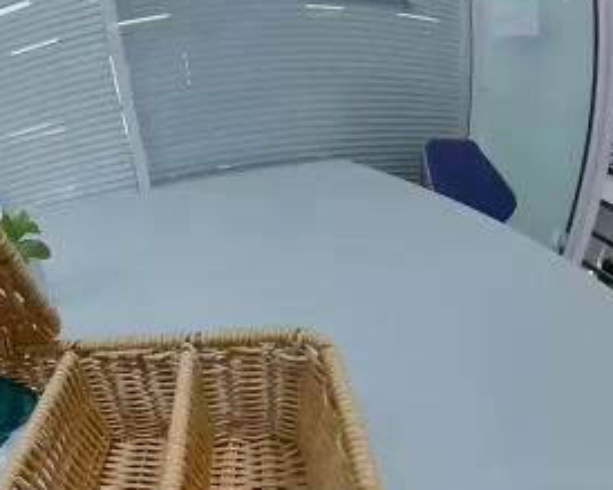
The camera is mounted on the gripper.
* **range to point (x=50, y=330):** 5in
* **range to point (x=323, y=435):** 5in
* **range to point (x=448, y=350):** 11in
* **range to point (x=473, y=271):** 17in
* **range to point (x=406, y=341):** 12in
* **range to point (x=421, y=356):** 11in
